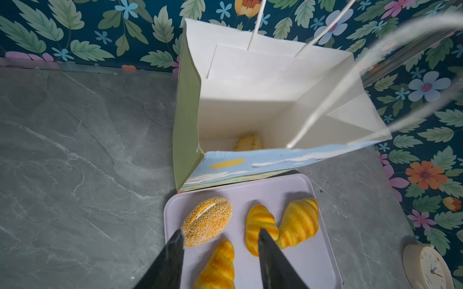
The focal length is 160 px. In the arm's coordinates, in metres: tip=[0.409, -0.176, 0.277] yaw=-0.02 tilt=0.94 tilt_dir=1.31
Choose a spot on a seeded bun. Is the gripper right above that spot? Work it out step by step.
Seeded bun: pixel (208, 219)
Where the gripper would land: (179, 230)
Offset right in the picture ~ 0.045 m
Offset up in the picture ~ 0.018 m
Picture right, in the arm's axes = (cos(yaw), sin(yaw)) = (cos(-0.02), sin(-0.02)) = (1.000, -0.020)
Picture up, in the arm's axes = (-sin(yaw), cos(yaw)) = (0.020, 1.000)
Move = offset right * picture right + offset up * picture up = 0.045 * (1.000, -0.020) + 0.018 * (0.020, 1.000) = (0.045, 0.017) m
Goal = tip + move = (0.409, -0.176) + (0.045, 0.017) = (0.454, -0.159) m
Length of the move = sqrt(0.045**2 + 0.017**2) = 0.048 m
Lined up (within 0.02 m)? 0.048 >= 0.02, so no
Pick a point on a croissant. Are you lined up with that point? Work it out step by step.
Croissant: pixel (298, 228)
Where the gripper would land: (179, 230)
Offset right in the picture ~ 0.250 m
Offset up in the picture ~ 0.001 m
Picture right, in the arm's axes = (cos(yaw), sin(yaw)) = (cos(-0.02), sin(-0.02)) = (1.000, -0.020)
Picture up, in the arm's axes = (-sin(yaw), cos(yaw)) = (0.020, 1.000)
Move = offset right * picture right + offset up * picture up = 0.250 * (1.000, -0.020) + 0.001 * (0.020, 1.000) = (0.250, -0.004) m
Goal = tip + move = (0.409, -0.176) + (0.250, -0.004) = (0.659, -0.180) m
Length of the move = sqrt(0.250**2 + (-0.004)**2) = 0.250 m
Lined up (within 0.02 m)? 0.250 >= 0.02, so no
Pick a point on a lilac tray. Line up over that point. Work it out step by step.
Lilac tray: pixel (311, 257)
Where the gripper would land: (179, 230)
Offset right in the picture ~ 0.312 m
Offset up in the picture ~ -0.059 m
Picture right, in the arm's axes = (cos(yaw), sin(yaw)) = (cos(-0.02), sin(-0.02)) = (1.000, -0.020)
Picture up, in the arm's axes = (-sin(yaw), cos(yaw)) = (0.020, 1.000)
Move = offset right * picture right + offset up * picture up = 0.312 * (1.000, -0.020) + (-0.059) * (0.020, 1.000) = (0.311, -0.065) m
Goal = tip + move = (0.409, -0.176) + (0.311, -0.065) = (0.720, -0.241) m
Length of the move = sqrt(0.311**2 + (-0.065)**2) = 0.318 m
Lined up already (within 0.02 m)? 0.318 >= 0.02, so no
